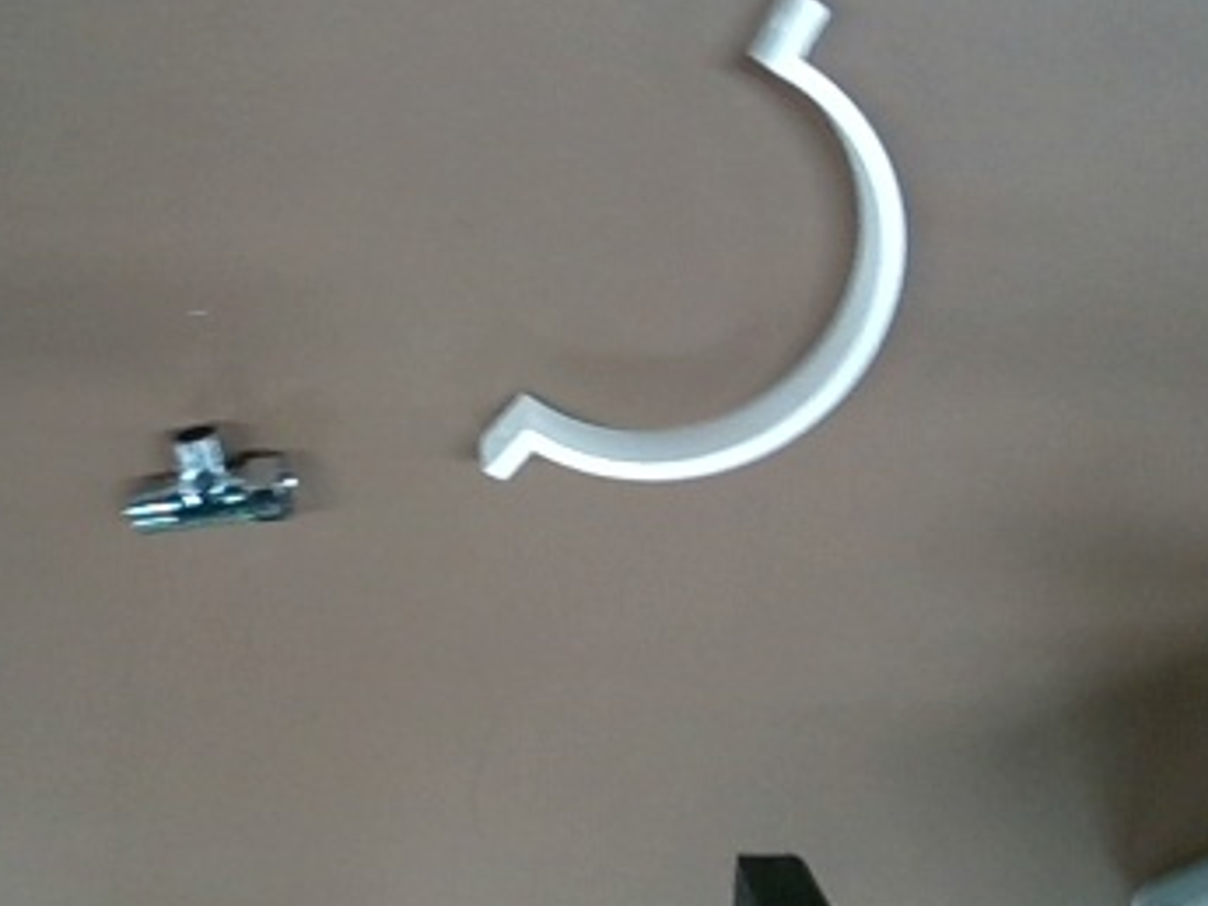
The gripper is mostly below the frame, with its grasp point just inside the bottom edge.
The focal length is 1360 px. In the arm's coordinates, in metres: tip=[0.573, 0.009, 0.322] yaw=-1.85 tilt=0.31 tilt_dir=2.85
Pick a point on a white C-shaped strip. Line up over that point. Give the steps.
White C-shaped strip: pixel (530, 432)
Where the gripper would land: (397, 186)
Gap right in the picture ≈ 0.046 m
Gap up in the picture ≈ -0.087 m
Picture right, in the arm's axes = (cos(yaw), sin(yaw)) = (cos(-1.85), sin(-1.85)) = (-0.276, -0.961)
Picture up, in the arm's axes = (-sin(yaw), cos(yaw)) = (0.961, -0.276)
Move = gap right · picture right + gap up · picture up = 0.046 · (-0.276, -0.961) + (-0.087) · (0.961, -0.276) = (-0.096, -0.020) m
Target = tip + move = (0.573, 0.009) + (-0.096, -0.020) = (0.477, -0.011) m
Length of the move = √((-0.096)² + (-0.020)²) = 0.098 m
Already lined up (within 0.02 m)? 0.098 ≥ 0.02, so no
